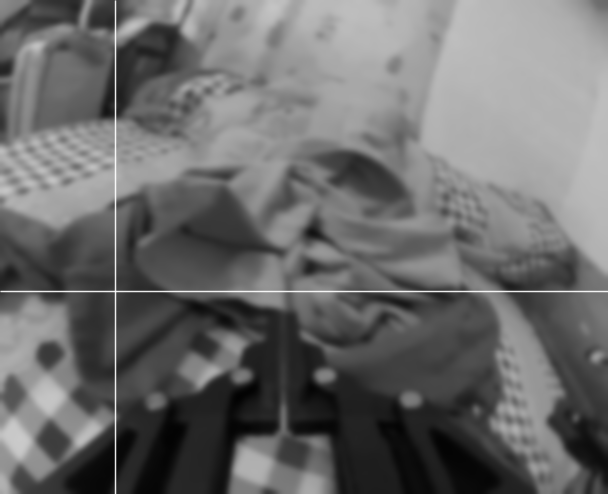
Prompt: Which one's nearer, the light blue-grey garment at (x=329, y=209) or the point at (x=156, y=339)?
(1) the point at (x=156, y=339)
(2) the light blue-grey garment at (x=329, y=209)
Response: (1)

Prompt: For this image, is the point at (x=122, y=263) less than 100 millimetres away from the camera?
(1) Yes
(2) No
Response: (2)

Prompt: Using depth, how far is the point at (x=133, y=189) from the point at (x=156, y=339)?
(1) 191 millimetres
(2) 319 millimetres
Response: (2)

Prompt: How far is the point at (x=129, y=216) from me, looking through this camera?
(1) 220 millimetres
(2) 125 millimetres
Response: (1)

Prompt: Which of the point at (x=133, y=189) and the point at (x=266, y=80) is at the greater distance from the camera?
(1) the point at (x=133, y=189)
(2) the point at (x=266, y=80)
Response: (2)

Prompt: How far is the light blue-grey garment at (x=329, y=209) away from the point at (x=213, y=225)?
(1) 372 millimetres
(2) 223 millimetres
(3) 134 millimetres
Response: (3)

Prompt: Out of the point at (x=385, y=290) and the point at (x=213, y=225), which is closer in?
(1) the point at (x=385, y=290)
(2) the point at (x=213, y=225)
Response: (2)

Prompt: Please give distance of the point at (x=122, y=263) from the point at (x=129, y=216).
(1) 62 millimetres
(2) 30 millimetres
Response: (1)

